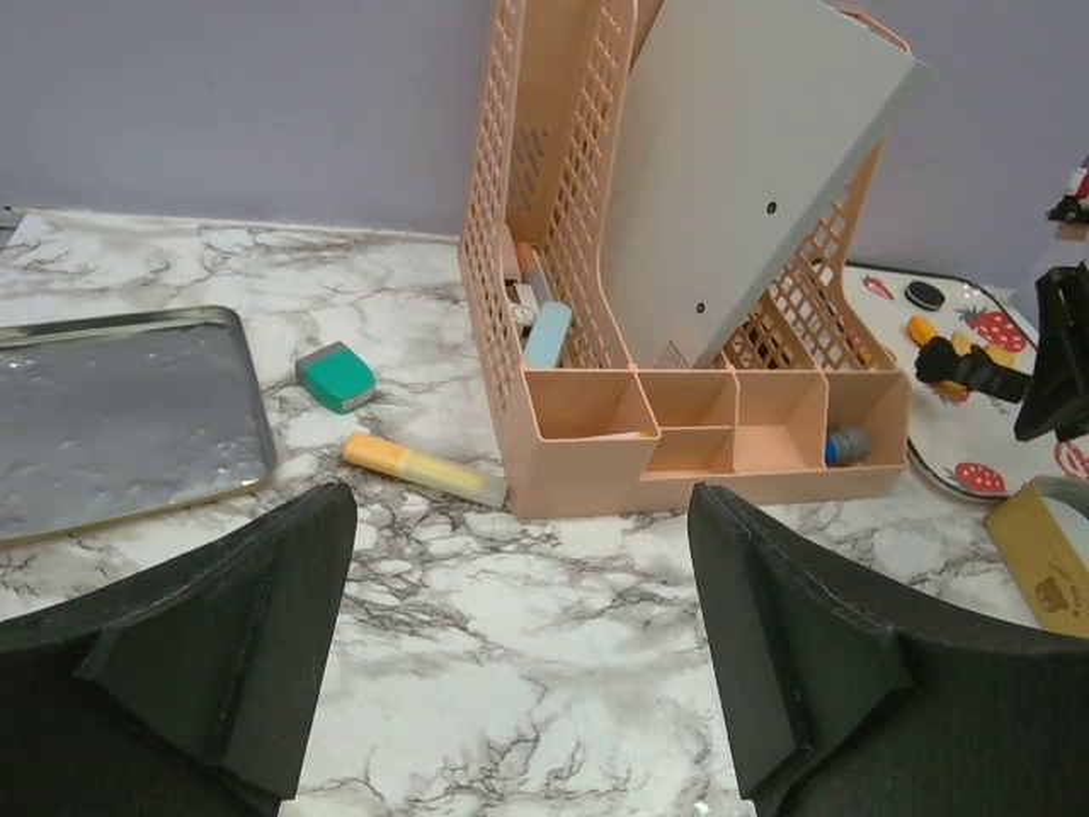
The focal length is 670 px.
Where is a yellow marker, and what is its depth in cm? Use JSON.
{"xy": [368, 451], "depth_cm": 46.5}
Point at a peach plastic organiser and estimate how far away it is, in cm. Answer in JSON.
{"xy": [693, 424], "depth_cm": 53.0}
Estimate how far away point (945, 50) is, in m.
0.628
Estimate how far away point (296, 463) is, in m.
0.468
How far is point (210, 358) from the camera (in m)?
0.511
